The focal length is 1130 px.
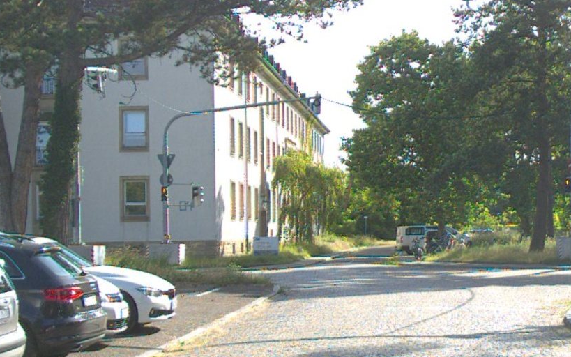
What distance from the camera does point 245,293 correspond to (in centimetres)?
2849

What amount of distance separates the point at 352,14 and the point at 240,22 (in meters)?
6.14

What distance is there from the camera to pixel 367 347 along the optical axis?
15.1 metres

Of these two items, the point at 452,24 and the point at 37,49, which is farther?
the point at 452,24

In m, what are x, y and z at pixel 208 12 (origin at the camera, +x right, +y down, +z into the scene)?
(-2.02, -4.23, 30.82)

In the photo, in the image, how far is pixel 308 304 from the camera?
25.0m

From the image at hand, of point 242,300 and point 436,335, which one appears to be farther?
point 242,300

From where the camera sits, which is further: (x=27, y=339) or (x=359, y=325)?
(x=359, y=325)

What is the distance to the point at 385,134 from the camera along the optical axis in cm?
6560

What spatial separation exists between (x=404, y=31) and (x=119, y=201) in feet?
66.9

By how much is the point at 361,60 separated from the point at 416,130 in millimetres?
5877

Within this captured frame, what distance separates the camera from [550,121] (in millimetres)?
49969

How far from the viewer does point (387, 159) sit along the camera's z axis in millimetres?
70804

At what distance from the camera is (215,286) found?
30500 mm

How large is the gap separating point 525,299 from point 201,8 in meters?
10.8

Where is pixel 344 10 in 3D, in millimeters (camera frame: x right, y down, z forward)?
(1811, -4881, 34574)

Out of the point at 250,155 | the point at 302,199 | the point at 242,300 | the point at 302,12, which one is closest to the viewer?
the point at 242,300

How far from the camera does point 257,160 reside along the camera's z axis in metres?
74.4

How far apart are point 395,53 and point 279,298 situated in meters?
42.2

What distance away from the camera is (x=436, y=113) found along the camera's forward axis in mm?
64422

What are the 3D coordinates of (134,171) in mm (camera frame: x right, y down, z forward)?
(-7710, -301, 60036)

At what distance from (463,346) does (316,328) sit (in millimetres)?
3858

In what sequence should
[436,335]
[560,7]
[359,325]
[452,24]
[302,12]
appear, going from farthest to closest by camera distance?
[452,24] → [560,7] → [302,12] → [359,325] → [436,335]
